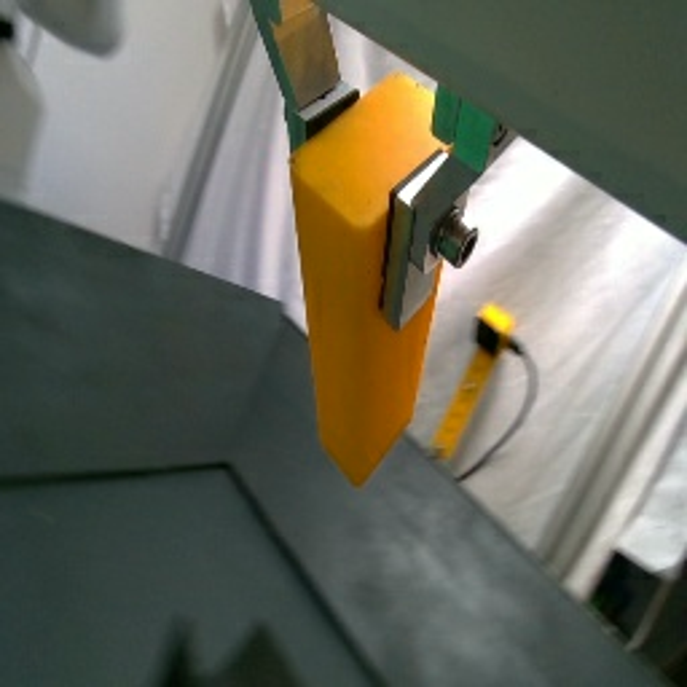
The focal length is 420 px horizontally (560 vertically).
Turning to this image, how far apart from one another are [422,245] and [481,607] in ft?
1.49

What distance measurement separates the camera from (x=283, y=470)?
22.71 inches

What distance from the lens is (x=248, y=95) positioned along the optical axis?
0.97 metres

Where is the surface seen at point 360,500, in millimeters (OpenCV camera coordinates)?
(33, 150, 545)

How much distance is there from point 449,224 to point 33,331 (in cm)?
45.0

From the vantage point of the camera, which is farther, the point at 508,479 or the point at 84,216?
the point at 84,216

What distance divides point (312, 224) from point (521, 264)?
58.0 centimetres

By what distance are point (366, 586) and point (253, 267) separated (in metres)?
0.60

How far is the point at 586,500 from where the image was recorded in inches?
20.57

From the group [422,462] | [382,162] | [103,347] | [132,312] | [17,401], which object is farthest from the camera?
[422,462]

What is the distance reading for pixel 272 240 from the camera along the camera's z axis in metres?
0.91

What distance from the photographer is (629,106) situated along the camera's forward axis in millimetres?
56

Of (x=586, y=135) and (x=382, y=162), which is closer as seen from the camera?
(x=586, y=135)

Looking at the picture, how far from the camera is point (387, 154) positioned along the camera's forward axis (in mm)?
122

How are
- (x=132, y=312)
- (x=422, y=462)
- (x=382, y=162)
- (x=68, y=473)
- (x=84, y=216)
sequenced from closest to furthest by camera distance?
(x=382, y=162)
(x=68, y=473)
(x=132, y=312)
(x=422, y=462)
(x=84, y=216)

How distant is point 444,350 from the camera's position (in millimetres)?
676

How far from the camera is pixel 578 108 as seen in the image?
61 mm

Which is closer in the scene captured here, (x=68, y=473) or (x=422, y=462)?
(x=68, y=473)

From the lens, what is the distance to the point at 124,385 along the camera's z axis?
1.579 feet

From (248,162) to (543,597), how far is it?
83.8 cm

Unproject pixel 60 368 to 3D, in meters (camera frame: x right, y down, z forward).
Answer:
(-0.283, 0.017, 0.428)

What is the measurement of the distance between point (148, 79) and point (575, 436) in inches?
38.54

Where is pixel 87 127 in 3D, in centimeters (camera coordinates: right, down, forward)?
(-51.9, -34.3, 87.0)
